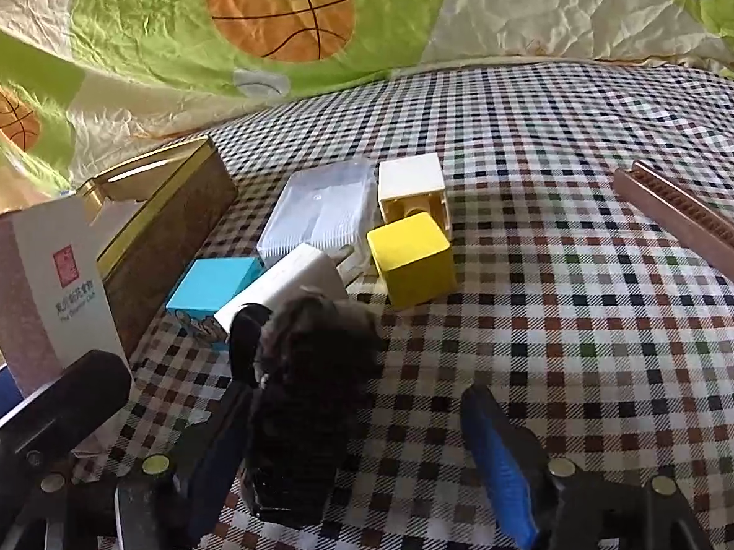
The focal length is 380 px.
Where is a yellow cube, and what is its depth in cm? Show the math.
Location: (412, 251)
Endpoints: (399, 219), (430, 299)
Span in pixels = sqrt((430 - 399)^2 + (299 - 219)^2) = 86 px
True span: about 3.6 cm
Depth = focal length * true span / span in pixels = 380 * 3.6 / 86 = 15.9 cm
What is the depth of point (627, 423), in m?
0.099
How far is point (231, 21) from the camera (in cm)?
32.5
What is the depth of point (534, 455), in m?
0.077
